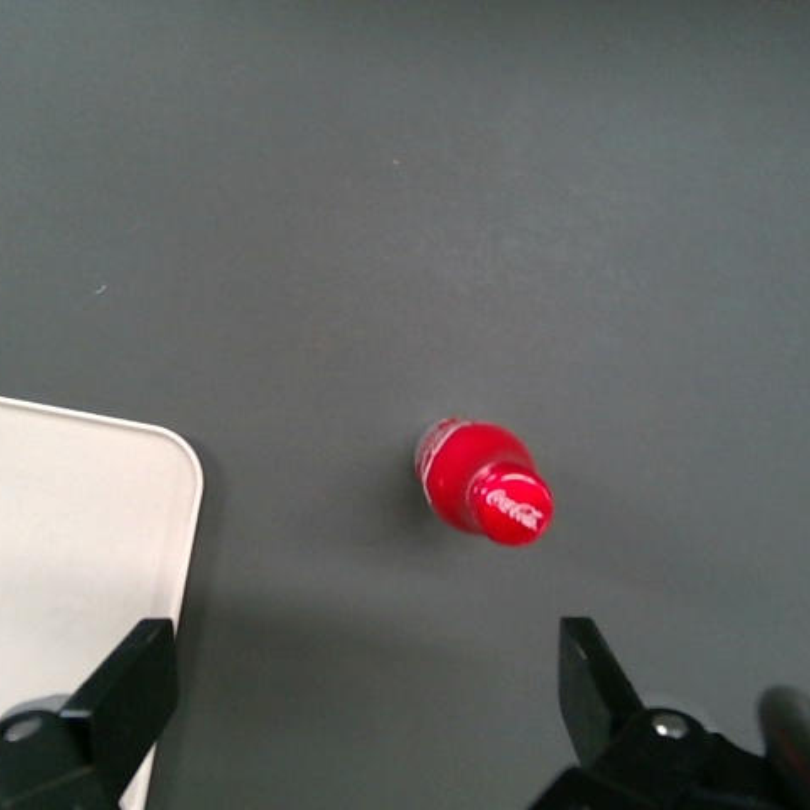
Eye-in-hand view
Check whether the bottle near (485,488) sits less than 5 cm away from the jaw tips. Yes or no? no
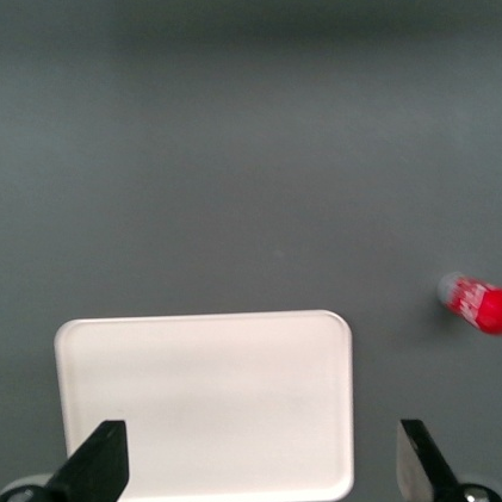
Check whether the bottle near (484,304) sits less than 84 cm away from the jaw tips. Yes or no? yes
